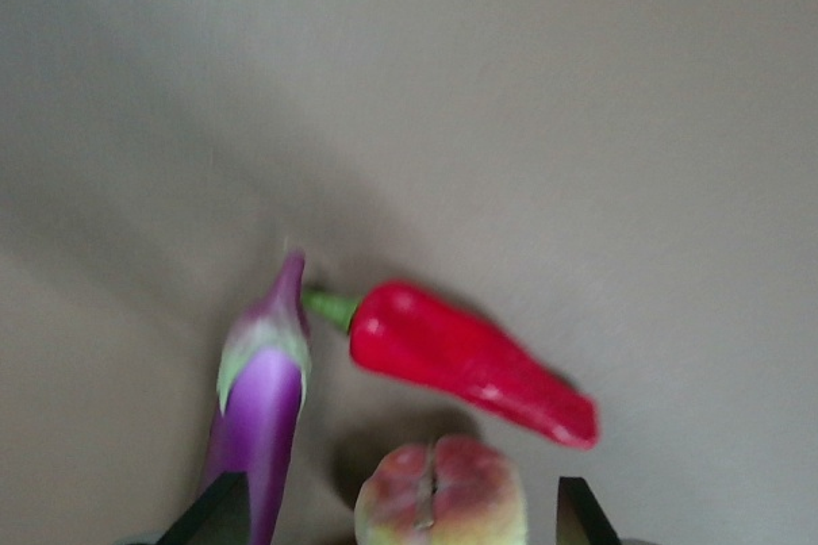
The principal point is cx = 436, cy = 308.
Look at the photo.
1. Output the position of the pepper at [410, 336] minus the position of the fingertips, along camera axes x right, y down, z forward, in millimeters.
-1, -51, 61
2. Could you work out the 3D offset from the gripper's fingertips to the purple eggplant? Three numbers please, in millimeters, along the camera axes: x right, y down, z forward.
-60, -44, 50
